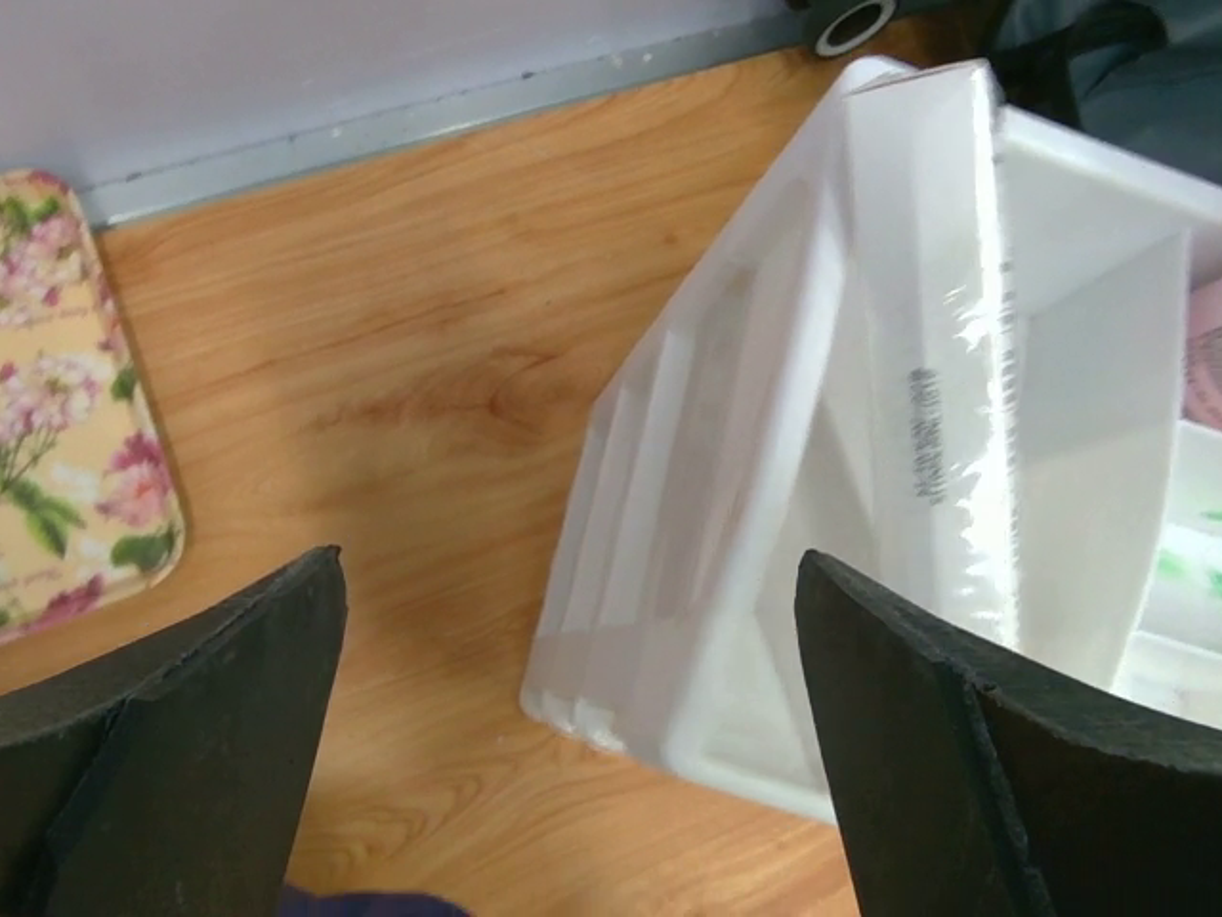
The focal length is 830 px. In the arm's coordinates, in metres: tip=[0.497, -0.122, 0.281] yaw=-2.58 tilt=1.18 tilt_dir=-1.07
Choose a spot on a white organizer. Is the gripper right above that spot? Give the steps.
White organizer: at (745, 535)
Spot straight below the gripper: (479, 651)
Gap right in the image ≈ 0.039 m
Gap up in the image ≈ 0.010 m
Image right, in the arm's axes = (cos(yaw), sin(yaw)) = (cos(-2.58), sin(-2.58)) = (-0.846, -0.533)
Image up, in the arm's axes = (-sin(yaw), cos(yaw)) = (0.533, -0.846)
Move = gap right · image right + gap up · image up = 0.039 · (-0.846, -0.533) + 0.010 · (0.533, -0.846) = (-0.028, -0.029) m
Target = tip + move = (0.497, -0.122) + (-0.028, -0.029) = (0.469, -0.151) m
Distance to move = √((-0.028)² + (-0.029)²) = 0.040 m
Lined up (within 0.02 m)? 0.040 ≥ 0.02, so no
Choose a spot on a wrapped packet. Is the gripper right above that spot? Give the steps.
Wrapped packet: at (917, 344)
Spot straight below the gripper: (479, 651)
Gap right in the image ≈ 0.071 m
Gap up in the image ≈ 0.047 m
Image right, in the arm's axes = (cos(yaw), sin(yaw)) = (cos(-2.58), sin(-2.58)) = (-0.846, -0.533)
Image up, in the arm's axes = (-sin(yaw), cos(yaw)) = (0.533, -0.846)
Move = gap right · image right + gap up · image up = 0.071 · (-0.846, -0.533) + 0.047 · (0.533, -0.846) = (-0.035, -0.078) m
Target = tip + move = (0.497, -0.122) + (-0.035, -0.078) = (0.462, -0.200) m
Distance to move = √((-0.035)² + (-0.078)²) = 0.085 m
Lined up (within 0.02 m)? 0.085 ≥ 0.02, so no
